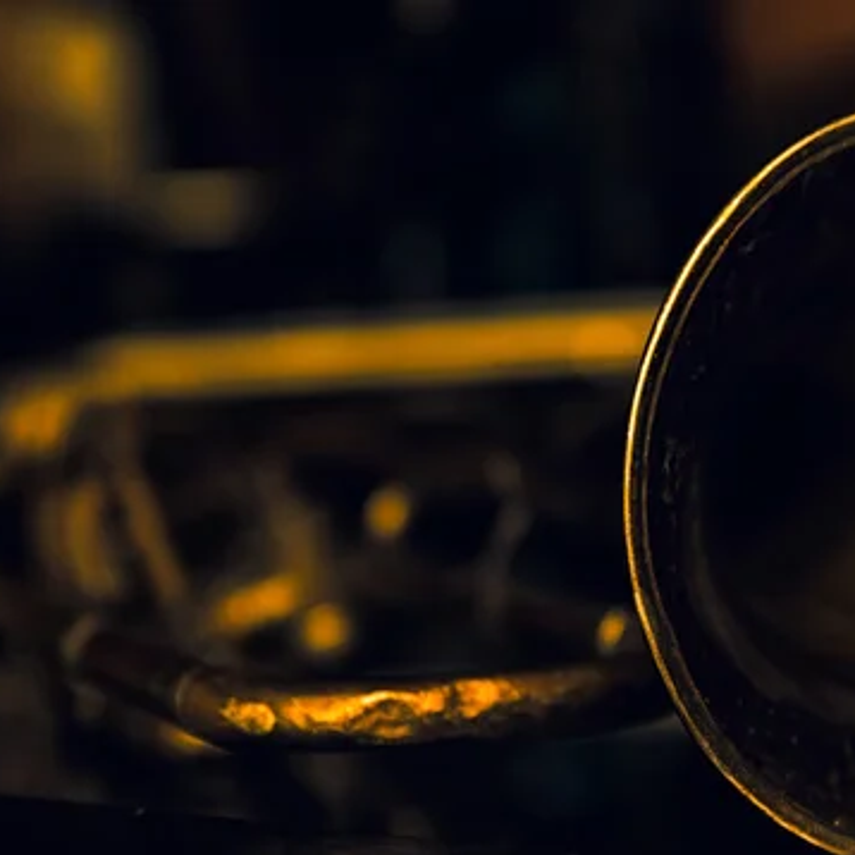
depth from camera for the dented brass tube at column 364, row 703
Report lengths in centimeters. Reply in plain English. In this image, the depth of the dented brass tube at column 364, row 703 is roughly 39.8 cm.
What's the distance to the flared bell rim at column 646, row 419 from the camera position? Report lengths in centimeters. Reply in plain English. The flared bell rim at column 646, row 419 sits 37.9 cm from the camera.
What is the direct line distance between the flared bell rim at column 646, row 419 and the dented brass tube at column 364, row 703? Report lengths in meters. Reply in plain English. The 3D distance between the flared bell rim at column 646, row 419 and the dented brass tube at column 364, row 703 comes to 0.069 m.
